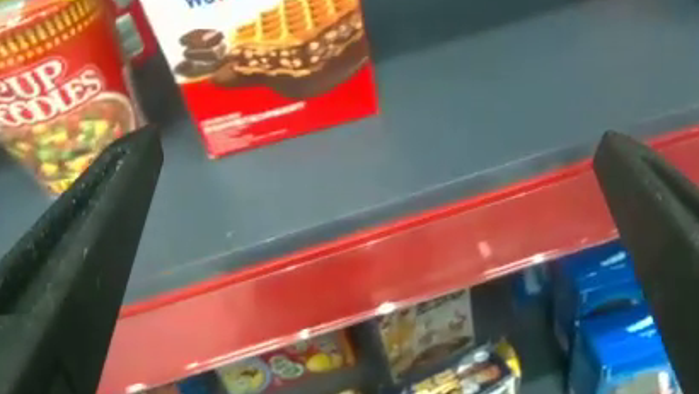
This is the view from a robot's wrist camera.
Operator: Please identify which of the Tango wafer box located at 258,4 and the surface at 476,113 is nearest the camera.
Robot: It's the Tango wafer box located at 258,4.
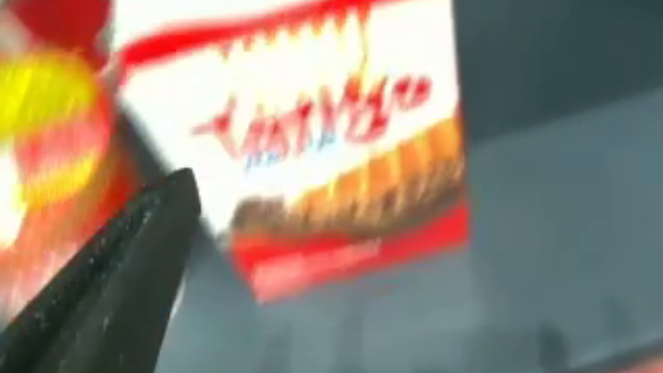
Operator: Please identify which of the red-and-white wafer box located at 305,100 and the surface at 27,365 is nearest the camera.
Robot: It's the surface at 27,365.
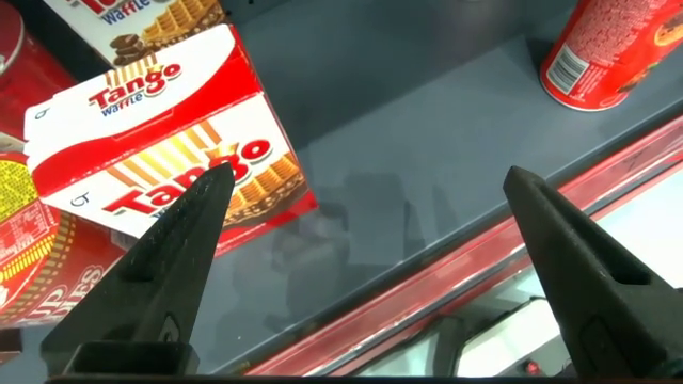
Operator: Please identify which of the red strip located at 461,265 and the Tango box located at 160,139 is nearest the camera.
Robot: It's the Tango box.
